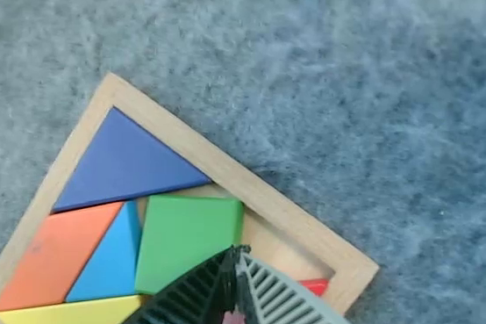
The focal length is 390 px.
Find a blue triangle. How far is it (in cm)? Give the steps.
Location: (107, 276)
Edges: (95, 248), (134, 272)
Size in the image = √((134 − 95)² + (272 − 248)²) = 46 px
Actual size ≈ 1.8 cm
Distance = focal length × actual size / size in the image = 390 × 1.8 / 46 = 15.3 cm
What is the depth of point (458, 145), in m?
0.12
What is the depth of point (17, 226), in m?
0.17
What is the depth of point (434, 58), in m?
0.12
